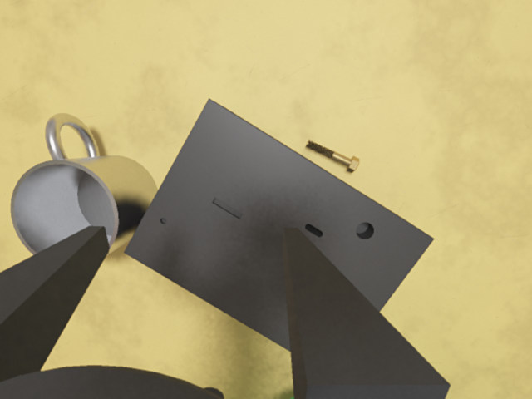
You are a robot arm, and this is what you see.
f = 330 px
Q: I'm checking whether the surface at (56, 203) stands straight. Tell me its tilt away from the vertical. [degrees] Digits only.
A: 0
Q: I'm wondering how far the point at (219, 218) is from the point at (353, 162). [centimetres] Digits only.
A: 12.6
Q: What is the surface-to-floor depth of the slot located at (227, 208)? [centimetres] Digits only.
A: 0.3
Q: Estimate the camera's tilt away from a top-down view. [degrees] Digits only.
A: 10
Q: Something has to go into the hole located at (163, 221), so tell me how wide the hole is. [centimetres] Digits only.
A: 0.5
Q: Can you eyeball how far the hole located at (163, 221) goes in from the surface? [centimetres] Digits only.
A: 0.3
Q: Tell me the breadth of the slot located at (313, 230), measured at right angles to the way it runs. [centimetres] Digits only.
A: 0.5
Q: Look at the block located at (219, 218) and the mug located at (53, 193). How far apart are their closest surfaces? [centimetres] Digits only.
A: 0.6
